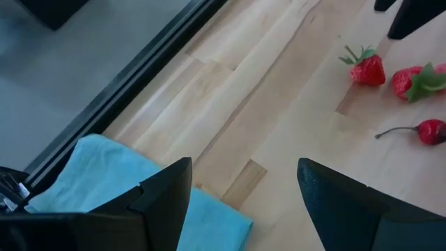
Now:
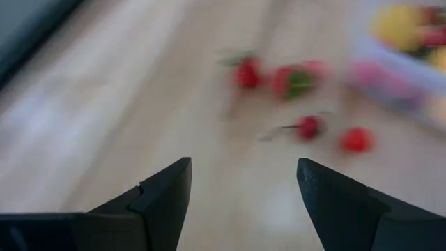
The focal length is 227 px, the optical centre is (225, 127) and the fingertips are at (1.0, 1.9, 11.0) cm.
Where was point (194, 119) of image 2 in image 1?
[308, 109]
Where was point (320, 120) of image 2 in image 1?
[444, 126]
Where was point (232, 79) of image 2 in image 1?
[349, 76]
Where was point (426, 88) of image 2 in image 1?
out of view
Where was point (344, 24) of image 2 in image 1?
out of view
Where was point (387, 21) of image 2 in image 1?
out of view
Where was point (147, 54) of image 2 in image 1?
[271, 48]
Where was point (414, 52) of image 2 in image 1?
out of view
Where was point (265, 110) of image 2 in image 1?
[381, 109]
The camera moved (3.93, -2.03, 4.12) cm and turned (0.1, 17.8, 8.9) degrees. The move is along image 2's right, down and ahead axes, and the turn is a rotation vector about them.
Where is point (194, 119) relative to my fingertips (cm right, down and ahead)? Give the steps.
Match in image 1: (308, 109)
Lens distortion: small
Without the rotation = (308, 109) rotated by (-0.1, -17.8, -8.9) degrees = (231, 104)
Disparity in x = 231 - 194 = 37 px
Pixels from centre = 231 - 225 = 6 px
Depth = (focal length × move right - pixels from centre × move ahead) / disparity = (227 × 3.93 - 6 × 4.12) / 37 = (892.11 - 24.72) / 37 = 867.39 / 37 = 23.4 cm
Right of the camera = (x - centre x) × depth / focal length = (194 - 225) × 23.4 / 227 = -3.2 cm
Down from the camera = (y - centre y) × depth / focal length = (119 - 127) × 23.4 / 227 = -0.8 cm
Offset = (right, down, depth) - fingertips = (-3.2, -0.8, 23.4) - (1.0, 1.9, 11.0) = (-4.2, -2.7, 12.4) cm
Between the fingers? no
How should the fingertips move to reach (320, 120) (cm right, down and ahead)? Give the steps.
Match in image 1: (444, 126)
Lens distortion: too large to triangulate
Depth ≈ 20.7 cm
Right of the camera = (x - centre x) × depth / focal length = (320 - 225) × 20.7 / 227 = 8.7 cm
Down from the camera = (y - centre y) × depth / focal length = (120 - 127) × 20.7 / 227 = -0.6 cm
Offset = (right, down, depth) - fingertips = (8.7, -0.6, 20.7) - (1.0, 1.9, 11.0) = (7.7, -2.5, 9.7) cm
Between the fingers? no
